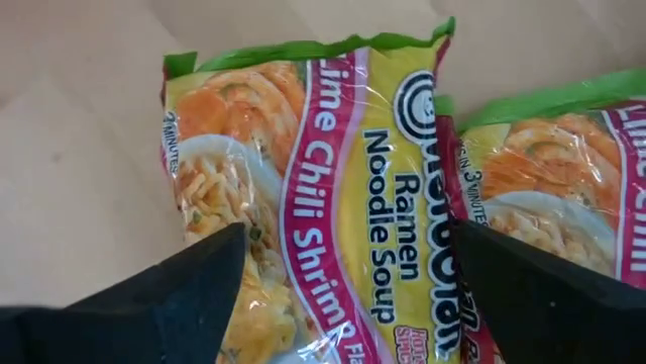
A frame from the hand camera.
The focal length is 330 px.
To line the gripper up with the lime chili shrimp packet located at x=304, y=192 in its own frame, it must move 16 mm up.
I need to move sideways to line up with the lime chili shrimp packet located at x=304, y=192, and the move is 17 mm to the left.
